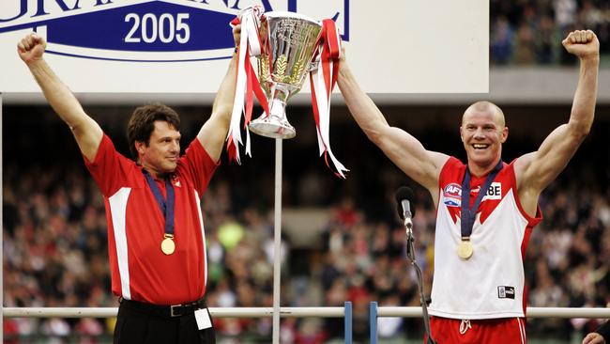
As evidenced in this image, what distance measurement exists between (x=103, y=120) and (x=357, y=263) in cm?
1109

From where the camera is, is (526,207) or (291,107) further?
(291,107)

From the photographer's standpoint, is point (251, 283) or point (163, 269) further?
point (251, 283)

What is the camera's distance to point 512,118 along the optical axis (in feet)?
142

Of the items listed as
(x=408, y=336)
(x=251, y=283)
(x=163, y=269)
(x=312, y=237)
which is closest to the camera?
(x=163, y=269)

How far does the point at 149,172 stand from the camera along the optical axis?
11781 mm

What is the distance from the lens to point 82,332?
27.9 meters

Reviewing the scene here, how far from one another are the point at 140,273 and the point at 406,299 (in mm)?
19281

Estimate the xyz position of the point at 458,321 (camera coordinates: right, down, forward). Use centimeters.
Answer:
(72, 70, 1143)

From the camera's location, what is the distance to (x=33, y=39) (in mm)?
11258

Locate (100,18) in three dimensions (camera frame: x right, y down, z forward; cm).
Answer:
(-119, -90, 1420)

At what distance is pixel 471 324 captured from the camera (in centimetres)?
1137

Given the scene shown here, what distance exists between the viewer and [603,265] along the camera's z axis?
31.0 meters

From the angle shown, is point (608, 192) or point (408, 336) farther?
point (608, 192)

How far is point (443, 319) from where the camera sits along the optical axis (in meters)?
11.5

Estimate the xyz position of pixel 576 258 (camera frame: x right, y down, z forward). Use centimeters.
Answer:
(361, 116, 3234)

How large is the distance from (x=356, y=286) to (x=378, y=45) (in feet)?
57.5

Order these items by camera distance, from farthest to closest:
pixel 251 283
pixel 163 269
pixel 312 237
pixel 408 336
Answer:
pixel 312 237 > pixel 251 283 > pixel 408 336 > pixel 163 269

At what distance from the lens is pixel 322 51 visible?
39.5 ft

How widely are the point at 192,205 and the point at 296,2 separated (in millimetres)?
2707

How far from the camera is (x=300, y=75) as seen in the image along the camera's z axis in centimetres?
1175

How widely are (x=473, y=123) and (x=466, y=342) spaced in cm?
108

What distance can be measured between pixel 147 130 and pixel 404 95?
8.67 feet
